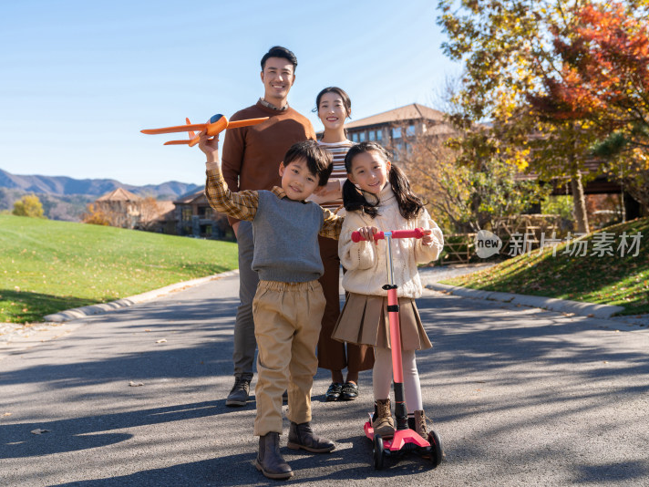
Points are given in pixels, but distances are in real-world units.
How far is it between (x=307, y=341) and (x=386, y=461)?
28.0 inches

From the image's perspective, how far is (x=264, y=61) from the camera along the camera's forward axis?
3.84 metres

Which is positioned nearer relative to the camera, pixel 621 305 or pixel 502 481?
pixel 502 481

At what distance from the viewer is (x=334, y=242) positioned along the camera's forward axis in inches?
147

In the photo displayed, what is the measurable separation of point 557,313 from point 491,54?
7904mm

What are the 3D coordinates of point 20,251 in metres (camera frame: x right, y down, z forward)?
(-12.18, 0.31, 21.83)

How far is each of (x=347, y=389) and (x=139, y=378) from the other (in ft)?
6.38

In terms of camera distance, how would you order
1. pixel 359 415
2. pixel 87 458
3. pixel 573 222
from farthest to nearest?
pixel 573 222 → pixel 359 415 → pixel 87 458

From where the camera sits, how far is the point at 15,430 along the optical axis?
3.35 meters

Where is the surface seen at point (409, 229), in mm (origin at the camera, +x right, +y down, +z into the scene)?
(467, -78, 3036)

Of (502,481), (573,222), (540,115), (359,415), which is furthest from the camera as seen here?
(573,222)

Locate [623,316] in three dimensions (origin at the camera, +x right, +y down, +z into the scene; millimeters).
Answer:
(3980, 967, 7444)

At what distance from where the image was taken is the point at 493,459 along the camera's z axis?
2.69 m

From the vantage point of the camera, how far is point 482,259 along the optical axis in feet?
66.6

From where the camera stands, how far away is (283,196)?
3.05 meters

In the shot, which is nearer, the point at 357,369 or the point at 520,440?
the point at 520,440

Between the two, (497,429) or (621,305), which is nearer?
(497,429)

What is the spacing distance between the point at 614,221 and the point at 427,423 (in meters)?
27.7

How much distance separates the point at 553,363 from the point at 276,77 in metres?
3.31

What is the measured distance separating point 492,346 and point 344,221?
129 inches

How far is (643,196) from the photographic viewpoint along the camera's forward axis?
20223 mm

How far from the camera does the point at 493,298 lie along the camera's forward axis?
35.2ft

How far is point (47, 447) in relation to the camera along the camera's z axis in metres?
3.04
